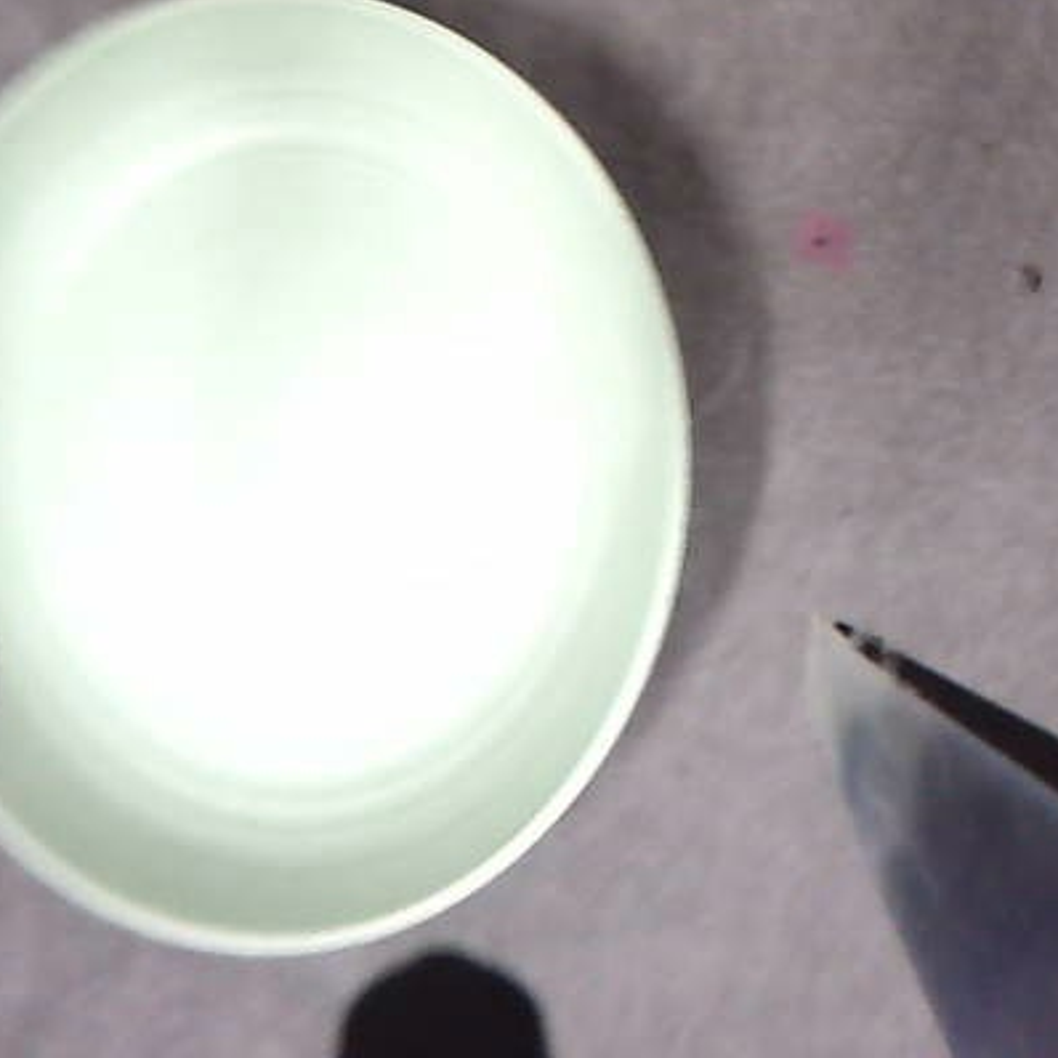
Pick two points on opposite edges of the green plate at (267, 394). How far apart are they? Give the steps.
Physical span ≈ 20.1 cm
Edge pixels: (48, 61), (500, 868)
Span in pixels = √((500 − 48)² + (868 − 61)²) = 925 px
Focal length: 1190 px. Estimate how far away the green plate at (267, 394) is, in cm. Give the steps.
Distance from the camera = focal length × physical span / span in pixels = 1190 × 20.1 / 925 = 25.9 cm
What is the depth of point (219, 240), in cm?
28.5
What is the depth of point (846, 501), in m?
0.231
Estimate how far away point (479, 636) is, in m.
0.259
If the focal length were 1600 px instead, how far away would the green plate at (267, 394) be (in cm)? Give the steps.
Distance from the camera = focal length × physical span / span in pixels = 1600 × 20.1 / 925 = 34.8 cm
